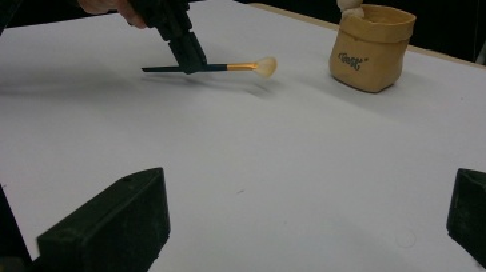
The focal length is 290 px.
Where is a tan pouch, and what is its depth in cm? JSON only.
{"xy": [371, 39], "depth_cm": 29.9}
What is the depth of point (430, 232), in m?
0.190
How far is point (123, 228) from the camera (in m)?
0.065
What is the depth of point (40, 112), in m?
0.283
